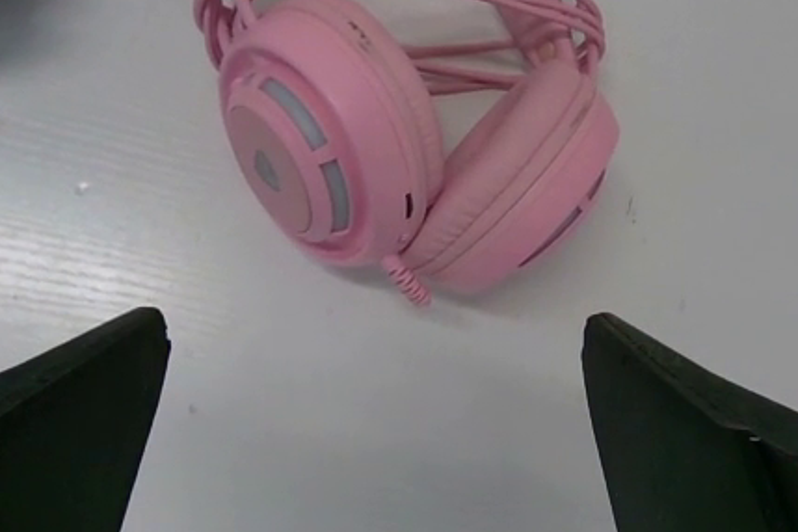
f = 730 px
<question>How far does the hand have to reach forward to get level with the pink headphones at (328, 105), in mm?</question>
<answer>106 millimetres.</answer>
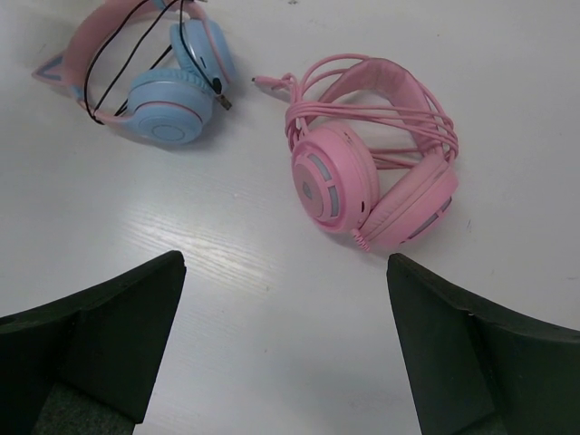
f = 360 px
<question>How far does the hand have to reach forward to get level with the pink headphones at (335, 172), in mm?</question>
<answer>139 millimetres.</answer>
